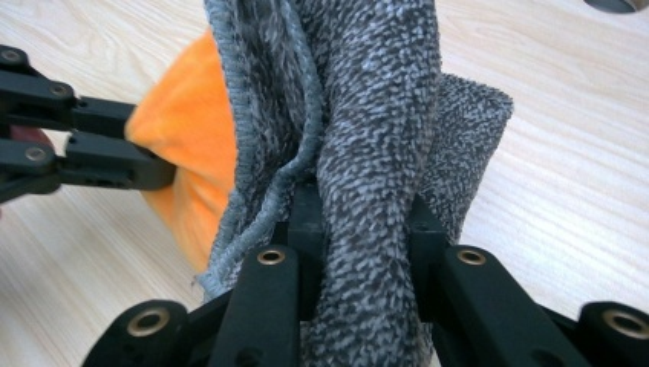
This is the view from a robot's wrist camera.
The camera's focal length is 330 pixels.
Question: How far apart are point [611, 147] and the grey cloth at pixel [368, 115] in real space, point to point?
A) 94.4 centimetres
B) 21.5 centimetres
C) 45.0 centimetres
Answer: B

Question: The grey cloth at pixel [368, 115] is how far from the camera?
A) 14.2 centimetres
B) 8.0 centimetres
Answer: B

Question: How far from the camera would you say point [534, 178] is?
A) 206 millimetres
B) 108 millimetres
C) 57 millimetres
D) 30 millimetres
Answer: A

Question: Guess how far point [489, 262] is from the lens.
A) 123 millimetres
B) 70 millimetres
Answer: B

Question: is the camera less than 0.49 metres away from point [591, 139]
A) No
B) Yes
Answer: B

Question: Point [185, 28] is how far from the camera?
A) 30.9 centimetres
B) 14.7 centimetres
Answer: A

